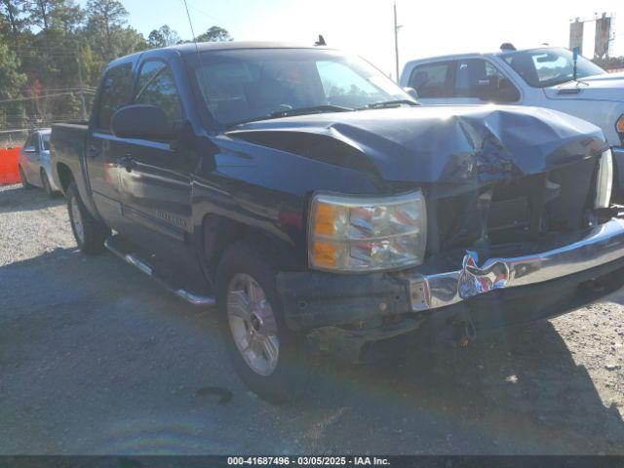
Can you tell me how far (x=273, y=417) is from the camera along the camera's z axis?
3061mm

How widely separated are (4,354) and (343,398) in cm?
258

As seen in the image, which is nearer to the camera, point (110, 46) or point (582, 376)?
point (582, 376)

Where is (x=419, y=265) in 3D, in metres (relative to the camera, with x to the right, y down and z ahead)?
(0.47, 0.14, 2.47)

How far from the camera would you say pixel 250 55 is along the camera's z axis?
3959mm

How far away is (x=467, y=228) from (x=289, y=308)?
933mm

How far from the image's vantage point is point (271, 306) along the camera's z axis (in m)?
2.81

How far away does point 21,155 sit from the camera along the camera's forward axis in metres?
13.4

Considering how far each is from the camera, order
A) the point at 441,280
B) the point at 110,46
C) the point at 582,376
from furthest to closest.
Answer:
the point at 110,46
the point at 582,376
the point at 441,280

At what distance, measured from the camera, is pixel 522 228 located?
295 cm

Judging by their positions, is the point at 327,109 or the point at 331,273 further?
the point at 327,109

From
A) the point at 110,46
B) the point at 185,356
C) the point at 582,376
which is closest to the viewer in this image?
the point at 582,376

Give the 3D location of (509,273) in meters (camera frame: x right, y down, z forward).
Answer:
(0.88, 0.18, 2.52)

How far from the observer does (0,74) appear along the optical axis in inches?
1948

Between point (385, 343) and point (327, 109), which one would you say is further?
point (327, 109)

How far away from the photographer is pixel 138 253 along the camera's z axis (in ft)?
16.5

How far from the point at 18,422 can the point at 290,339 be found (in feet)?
5.60

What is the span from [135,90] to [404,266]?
123 inches

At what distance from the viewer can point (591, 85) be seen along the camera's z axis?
649cm

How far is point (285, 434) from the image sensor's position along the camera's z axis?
291 centimetres

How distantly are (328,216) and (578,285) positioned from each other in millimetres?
1529

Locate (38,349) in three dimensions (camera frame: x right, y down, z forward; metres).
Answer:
(-2.01, 0.85, 4.14)

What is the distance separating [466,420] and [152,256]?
118 inches
